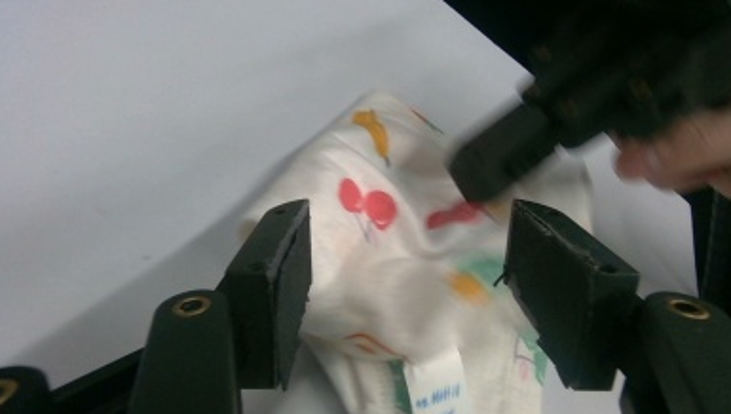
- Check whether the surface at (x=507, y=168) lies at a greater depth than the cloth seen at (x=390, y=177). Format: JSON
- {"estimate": false}
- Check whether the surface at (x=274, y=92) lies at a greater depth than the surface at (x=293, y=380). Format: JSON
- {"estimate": true}
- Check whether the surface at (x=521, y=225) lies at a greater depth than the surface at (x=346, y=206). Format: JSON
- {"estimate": false}
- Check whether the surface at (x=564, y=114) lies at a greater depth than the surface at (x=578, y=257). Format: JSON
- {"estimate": true}
